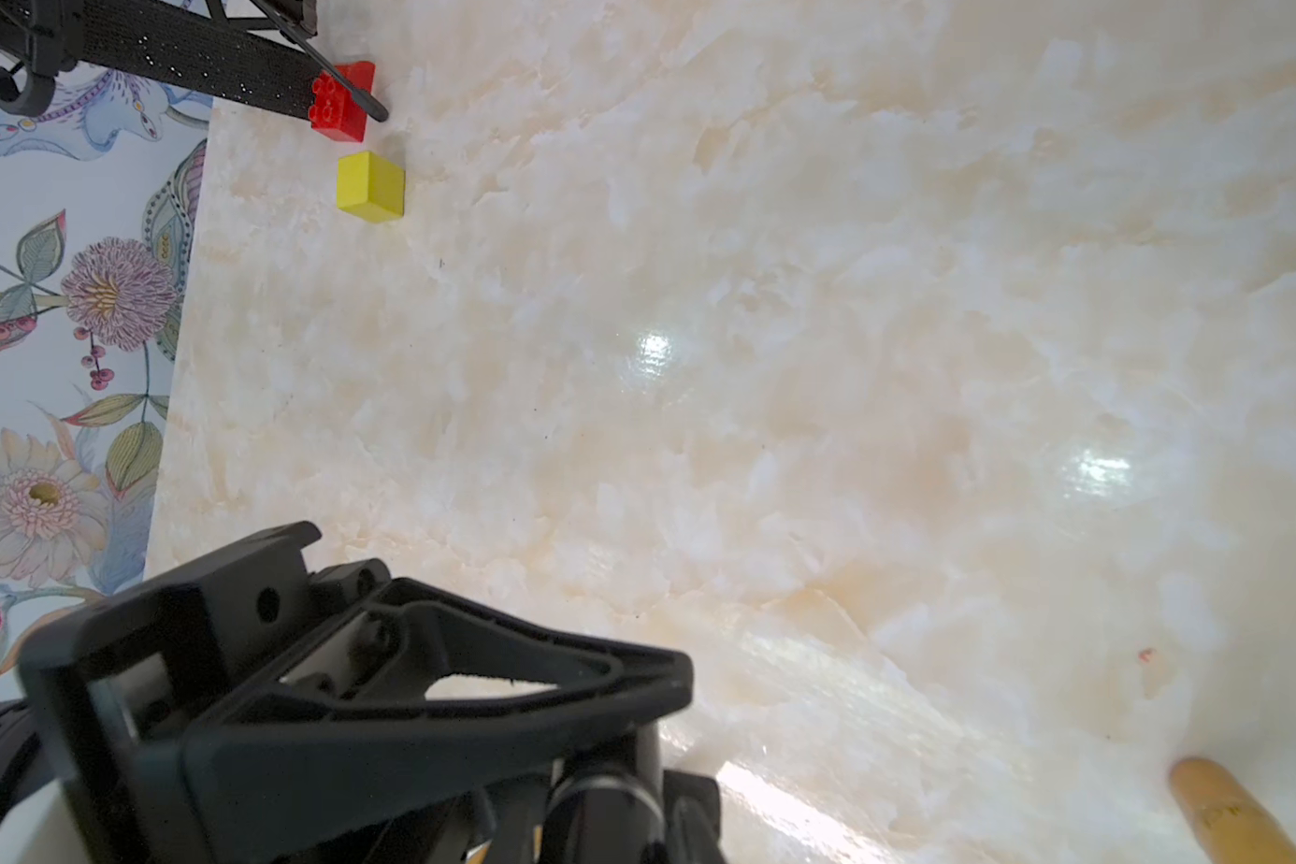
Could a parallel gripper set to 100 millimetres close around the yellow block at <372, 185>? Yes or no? yes
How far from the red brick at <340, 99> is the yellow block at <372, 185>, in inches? approx. 2.9 inches
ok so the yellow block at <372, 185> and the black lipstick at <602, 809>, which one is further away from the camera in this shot the yellow block
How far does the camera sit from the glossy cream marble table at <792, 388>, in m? approx. 0.278 metres
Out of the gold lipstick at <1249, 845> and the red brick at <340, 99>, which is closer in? the gold lipstick
